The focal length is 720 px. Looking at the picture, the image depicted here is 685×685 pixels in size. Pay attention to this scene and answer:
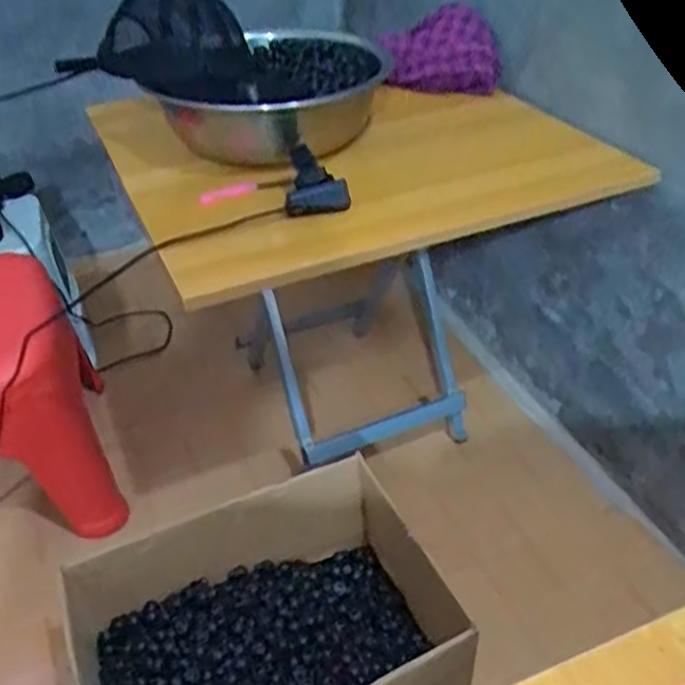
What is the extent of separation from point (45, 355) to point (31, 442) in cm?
21.6

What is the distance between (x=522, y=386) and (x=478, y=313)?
18.9 cm

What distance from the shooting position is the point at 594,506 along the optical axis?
1107 millimetres

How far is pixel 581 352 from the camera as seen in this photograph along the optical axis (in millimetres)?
1172

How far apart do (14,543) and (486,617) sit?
0.690 metres

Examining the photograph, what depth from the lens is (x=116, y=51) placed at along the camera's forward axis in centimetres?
100.3

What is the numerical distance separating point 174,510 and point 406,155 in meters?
0.639

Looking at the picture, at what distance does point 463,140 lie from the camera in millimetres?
1004

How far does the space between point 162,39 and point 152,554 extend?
70.8cm

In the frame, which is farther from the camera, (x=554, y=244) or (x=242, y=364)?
(x=242, y=364)

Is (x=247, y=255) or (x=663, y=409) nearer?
(x=247, y=255)

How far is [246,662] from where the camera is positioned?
748 mm

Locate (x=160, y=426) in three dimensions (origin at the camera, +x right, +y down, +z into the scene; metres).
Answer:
(-0.366, 0.169, 1.448)

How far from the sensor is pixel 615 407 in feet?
3.676

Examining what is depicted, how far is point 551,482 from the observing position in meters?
1.132

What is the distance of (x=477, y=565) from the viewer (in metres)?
1.004

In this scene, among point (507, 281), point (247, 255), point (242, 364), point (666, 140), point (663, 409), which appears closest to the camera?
point (247, 255)

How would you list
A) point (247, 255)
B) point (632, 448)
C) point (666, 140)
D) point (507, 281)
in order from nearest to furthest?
point (247, 255) < point (666, 140) < point (632, 448) < point (507, 281)

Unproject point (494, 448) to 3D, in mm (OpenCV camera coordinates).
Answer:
(260, 182, 1236)

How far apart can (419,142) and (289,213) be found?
267 millimetres

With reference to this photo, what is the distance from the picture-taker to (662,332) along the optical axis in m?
0.973

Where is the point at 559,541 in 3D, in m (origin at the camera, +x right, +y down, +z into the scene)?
(0.310, 0.285, 1.030)

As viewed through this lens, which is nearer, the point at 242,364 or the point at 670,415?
the point at 670,415
